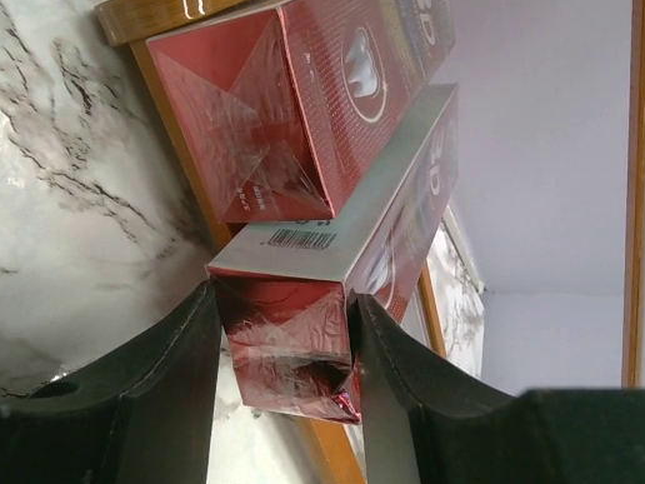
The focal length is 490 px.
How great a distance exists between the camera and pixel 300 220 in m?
0.149

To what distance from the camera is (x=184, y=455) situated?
0.089m

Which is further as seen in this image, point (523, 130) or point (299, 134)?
point (523, 130)

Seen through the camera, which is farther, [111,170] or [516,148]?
[516,148]

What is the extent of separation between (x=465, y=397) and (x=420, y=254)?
0.458 ft

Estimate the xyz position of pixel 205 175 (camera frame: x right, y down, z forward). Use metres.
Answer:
(-0.034, -0.019, 0.143)

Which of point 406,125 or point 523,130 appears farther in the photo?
point 523,130

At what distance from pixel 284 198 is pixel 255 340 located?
0.042 m

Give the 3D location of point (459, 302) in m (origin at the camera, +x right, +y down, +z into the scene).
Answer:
(0.160, 0.070, 0.574)

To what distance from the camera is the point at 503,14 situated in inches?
14.03

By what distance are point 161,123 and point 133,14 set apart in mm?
44

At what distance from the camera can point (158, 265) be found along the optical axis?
0.164 meters

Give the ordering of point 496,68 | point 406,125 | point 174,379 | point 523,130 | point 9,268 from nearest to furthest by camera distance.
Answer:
point 174,379 < point 9,268 < point 406,125 < point 496,68 < point 523,130

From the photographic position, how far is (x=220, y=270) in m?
0.132

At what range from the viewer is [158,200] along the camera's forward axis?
164mm

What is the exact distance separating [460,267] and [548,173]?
0.154 metres

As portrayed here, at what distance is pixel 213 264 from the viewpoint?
13.3 centimetres

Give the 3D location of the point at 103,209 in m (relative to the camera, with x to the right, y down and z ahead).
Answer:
(-0.066, -0.010, 0.144)

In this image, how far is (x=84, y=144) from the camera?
13.9 centimetres

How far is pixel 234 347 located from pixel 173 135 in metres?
0.066

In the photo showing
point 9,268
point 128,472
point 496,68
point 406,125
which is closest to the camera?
point 128,472

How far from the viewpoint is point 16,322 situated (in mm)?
121

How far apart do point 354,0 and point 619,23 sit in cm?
27.0
